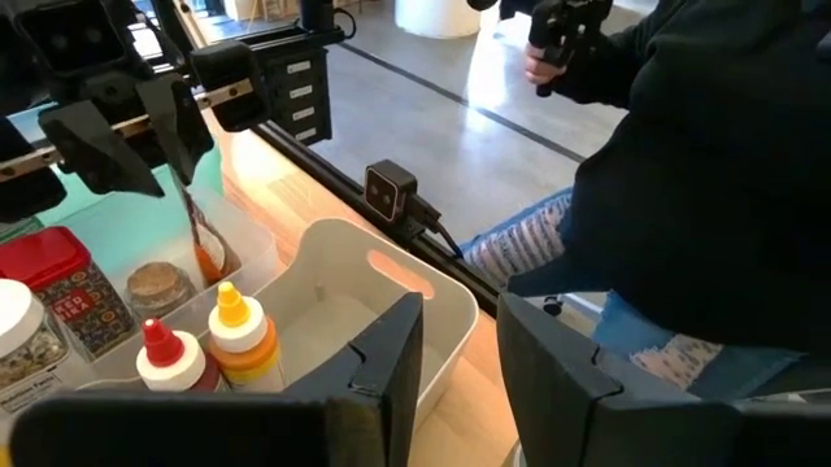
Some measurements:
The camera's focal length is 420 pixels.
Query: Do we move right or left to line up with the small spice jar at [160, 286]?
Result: That's left.
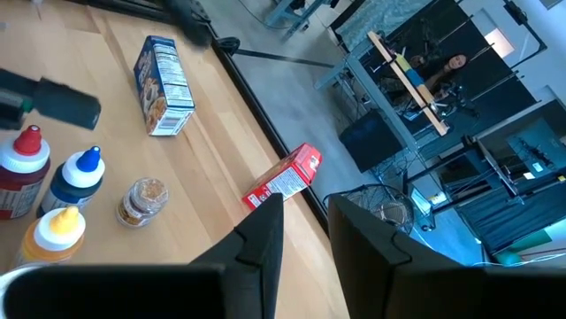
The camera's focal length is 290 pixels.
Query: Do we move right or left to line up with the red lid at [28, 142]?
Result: That's left.
